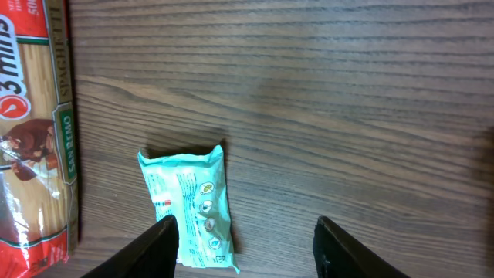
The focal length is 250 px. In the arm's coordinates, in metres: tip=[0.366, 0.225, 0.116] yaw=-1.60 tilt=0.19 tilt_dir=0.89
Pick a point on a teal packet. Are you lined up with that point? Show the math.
Teal packet: at (184, 177)
Going straight down, the gripper lands at: (267, 134)
Gap right in the image ≈ -0.066 m
Gap up in the image ≈ -0.033 m
Image right, in the arm's axes = (cos(yaw), sin(yaw)) = (cos(-1.60), sin(-1.60)) = (-0.029, -1.000)
Image up, in the arm's axes = (-sin(yaw), cos(yaw)) = (1.000, -0.029)
Move = gap right × image right + gap up × image up = -0.066 × (-0.029, -1.000) + (-0.033) × (1.000, -0.029) = (-0.031, 0.067) m
New position = tip + move = (0.366, 0.225) + (-0.031, 0.067) = (0.335, 0.292) m
Length of the move = √((-0.031)² + 0.067²) = 0.074 m
Lined up (within 0.02 m)? 0.074 ≥ 0.02, so no
